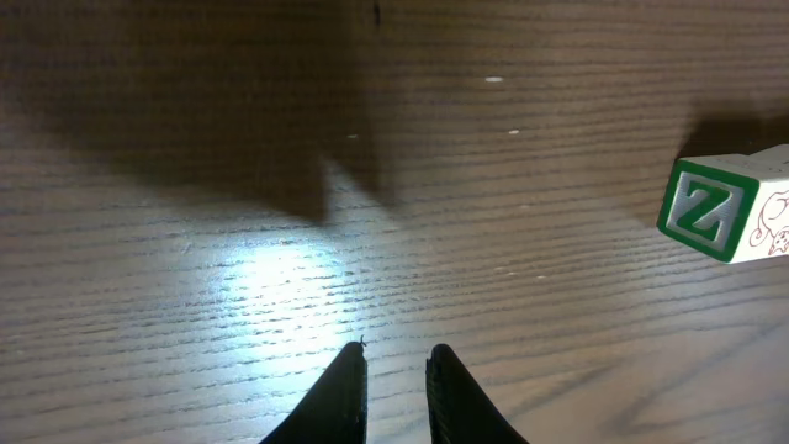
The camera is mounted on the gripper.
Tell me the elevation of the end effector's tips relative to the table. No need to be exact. 0.04 meters
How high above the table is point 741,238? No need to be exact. 0.03 meters
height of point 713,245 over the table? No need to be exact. 0.02 meters
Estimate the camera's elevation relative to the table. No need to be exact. 0.11 meters
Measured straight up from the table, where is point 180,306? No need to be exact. 0.00 meters
